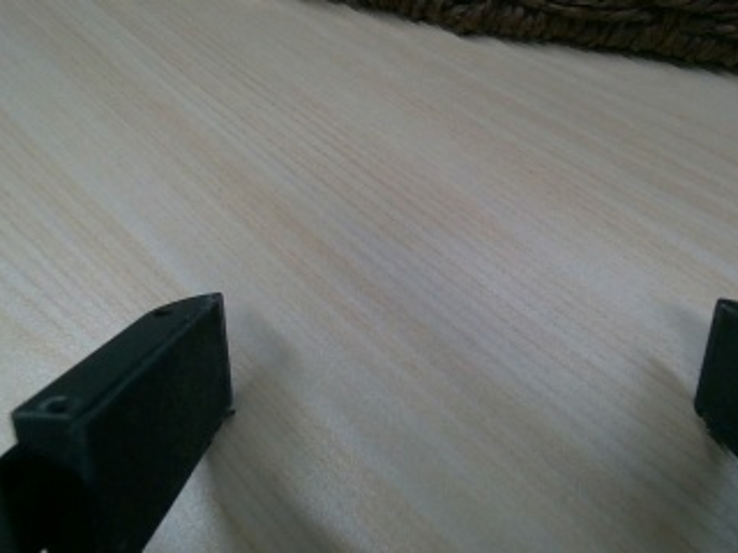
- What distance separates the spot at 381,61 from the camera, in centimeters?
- Its depth is about 14.2cm.
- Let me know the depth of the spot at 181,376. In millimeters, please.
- Depth: 71mm.
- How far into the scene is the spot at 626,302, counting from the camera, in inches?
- 4.0in or so.
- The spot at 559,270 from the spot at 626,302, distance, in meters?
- approx 0.015m
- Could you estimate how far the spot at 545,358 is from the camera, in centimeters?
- The spot at 545,358 sits about 9.8cm away.
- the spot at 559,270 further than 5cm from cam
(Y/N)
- Y
